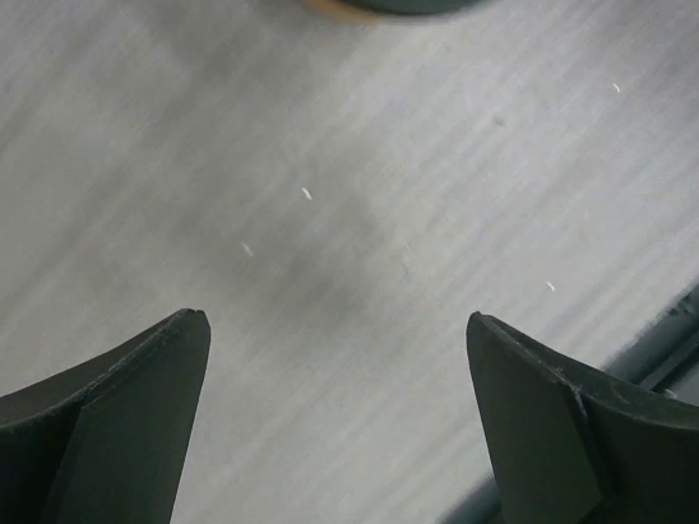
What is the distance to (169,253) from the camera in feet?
0.687

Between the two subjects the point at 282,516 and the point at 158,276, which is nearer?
the point at 158,276

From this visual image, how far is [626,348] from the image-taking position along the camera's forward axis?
261 mm

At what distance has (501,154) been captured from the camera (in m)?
0.222

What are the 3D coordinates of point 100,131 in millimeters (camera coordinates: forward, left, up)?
(193, 97, 51)

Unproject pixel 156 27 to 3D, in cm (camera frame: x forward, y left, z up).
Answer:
(18.8, 7.3, 8.9)

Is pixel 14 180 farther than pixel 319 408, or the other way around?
pixel 319 408

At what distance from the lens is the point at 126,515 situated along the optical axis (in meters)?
0.094

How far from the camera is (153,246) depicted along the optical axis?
0.208 meters

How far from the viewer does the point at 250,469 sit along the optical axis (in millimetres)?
242

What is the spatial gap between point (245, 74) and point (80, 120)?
0.066 meters

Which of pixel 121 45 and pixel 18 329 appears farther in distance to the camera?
pixel 18 329

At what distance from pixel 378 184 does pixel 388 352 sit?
7.9cm

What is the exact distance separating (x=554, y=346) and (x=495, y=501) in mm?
100

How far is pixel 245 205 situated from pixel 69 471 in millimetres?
146

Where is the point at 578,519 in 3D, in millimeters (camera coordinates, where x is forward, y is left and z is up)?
(81, -38, -42)

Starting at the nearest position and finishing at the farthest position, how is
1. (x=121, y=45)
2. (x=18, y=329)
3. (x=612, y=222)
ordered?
(x=121, y=45) < (x=18, y=329) < (x=612, y=222)

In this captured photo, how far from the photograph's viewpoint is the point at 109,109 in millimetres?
192

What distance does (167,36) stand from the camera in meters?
0.189

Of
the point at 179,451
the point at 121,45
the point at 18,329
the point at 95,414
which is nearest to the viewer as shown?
the point at 95,414

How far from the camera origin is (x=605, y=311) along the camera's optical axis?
9.88 inches

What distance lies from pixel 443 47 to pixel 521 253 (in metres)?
0.098

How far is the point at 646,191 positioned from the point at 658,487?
214 mm
